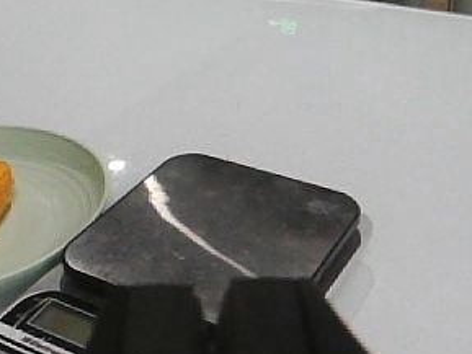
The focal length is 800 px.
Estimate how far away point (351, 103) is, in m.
0.694
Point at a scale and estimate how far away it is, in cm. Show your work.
Pixel: (208, 232)
Edges: (7, 309), (340, 192)
Span in pixels = sqrt((340 - 7)^2 + (309 - 192)^2) = 353 px
True span ≈ 20.8 cm
Depth = focal length * true span / span in pixels = 800 * 20.8 / 353 = 47.1 cm
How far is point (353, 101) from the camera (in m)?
0.697
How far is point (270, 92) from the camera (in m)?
0.719
